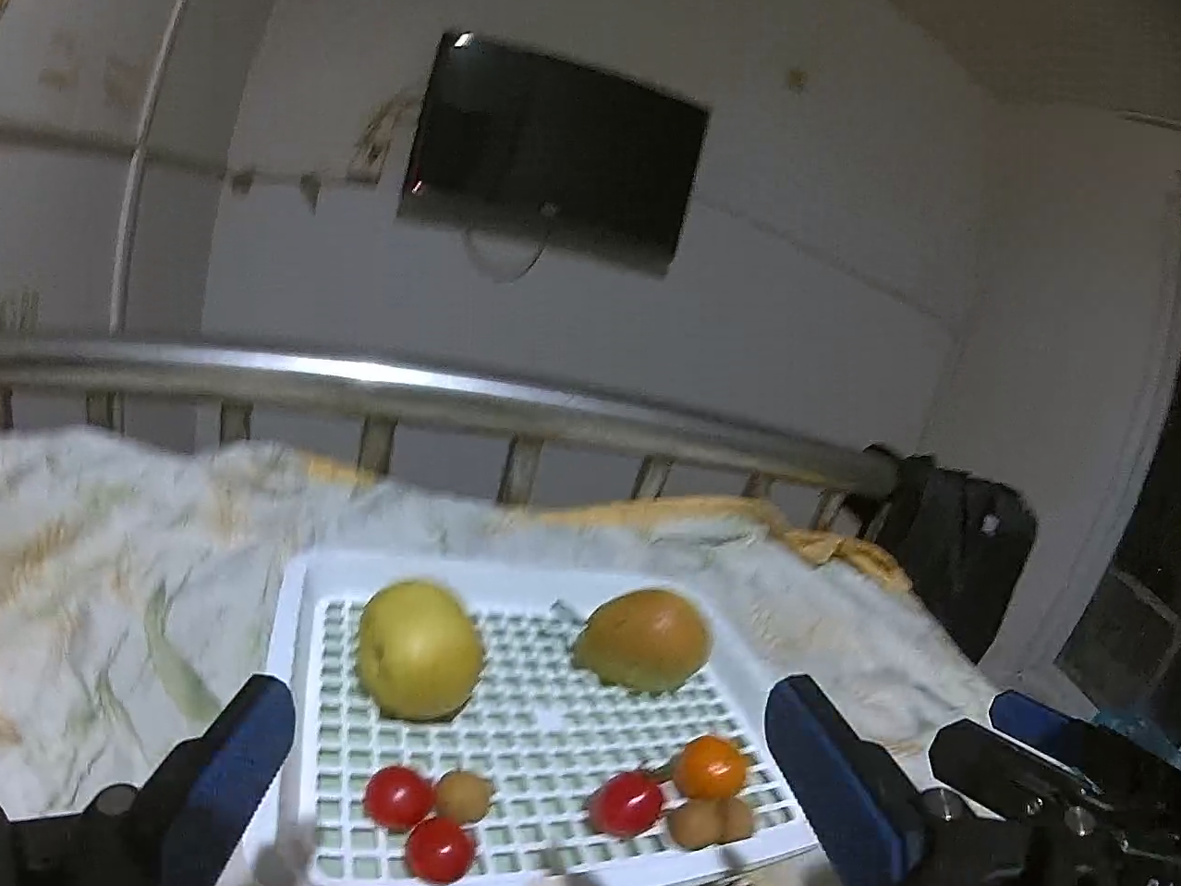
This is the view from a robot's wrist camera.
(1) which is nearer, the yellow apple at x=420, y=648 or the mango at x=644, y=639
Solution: the yellow apple
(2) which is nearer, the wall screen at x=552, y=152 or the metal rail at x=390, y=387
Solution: the metal rail
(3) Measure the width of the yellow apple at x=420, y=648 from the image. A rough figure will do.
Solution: 68 millimetres
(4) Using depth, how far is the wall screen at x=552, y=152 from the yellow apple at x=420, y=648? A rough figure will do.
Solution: 1369 millimetres
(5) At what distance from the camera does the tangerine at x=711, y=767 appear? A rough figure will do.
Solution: 270 millimetres
